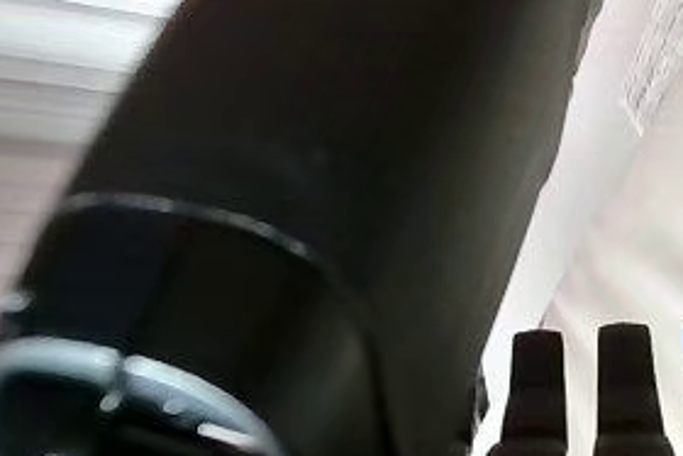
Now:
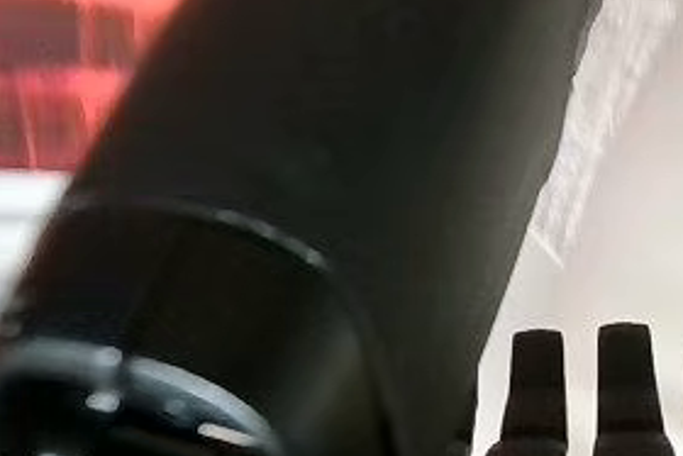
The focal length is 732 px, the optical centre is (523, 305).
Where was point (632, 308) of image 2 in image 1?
out of view
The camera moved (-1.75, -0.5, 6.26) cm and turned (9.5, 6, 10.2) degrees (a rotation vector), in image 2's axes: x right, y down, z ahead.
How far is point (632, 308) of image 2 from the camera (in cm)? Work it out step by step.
Match in image 1: out of view, so can't triangulate
Estimated depth ≈ 49.2 cm
